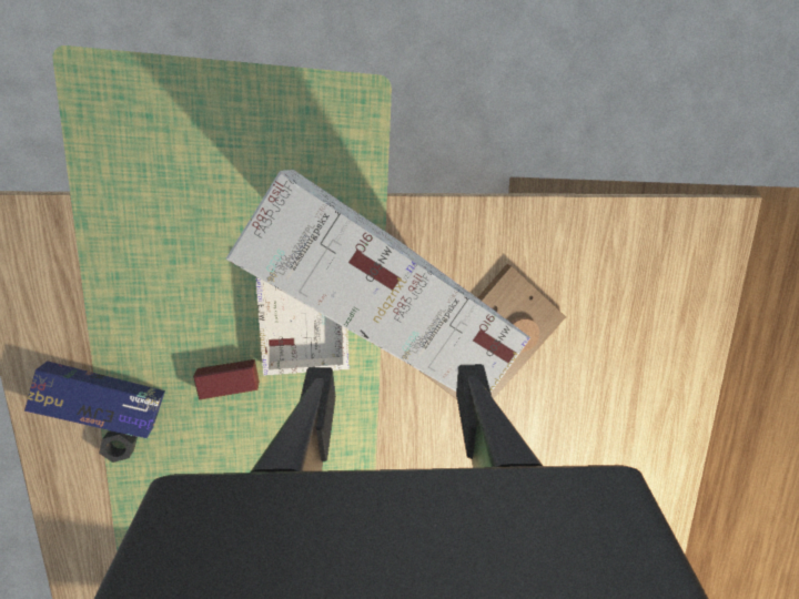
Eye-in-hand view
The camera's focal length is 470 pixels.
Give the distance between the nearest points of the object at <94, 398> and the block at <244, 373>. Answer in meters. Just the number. 0.032
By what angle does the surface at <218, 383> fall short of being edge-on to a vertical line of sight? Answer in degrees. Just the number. 90
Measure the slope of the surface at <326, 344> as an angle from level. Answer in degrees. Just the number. 0
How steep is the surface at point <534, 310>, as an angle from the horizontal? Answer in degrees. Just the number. 0
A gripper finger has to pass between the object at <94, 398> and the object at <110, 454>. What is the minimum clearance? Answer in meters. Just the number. 0.006
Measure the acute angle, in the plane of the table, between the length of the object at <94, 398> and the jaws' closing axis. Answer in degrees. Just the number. 23
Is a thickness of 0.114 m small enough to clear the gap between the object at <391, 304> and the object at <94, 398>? Yes
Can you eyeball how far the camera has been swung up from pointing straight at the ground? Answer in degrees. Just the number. 19
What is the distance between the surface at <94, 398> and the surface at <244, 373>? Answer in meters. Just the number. 0.125
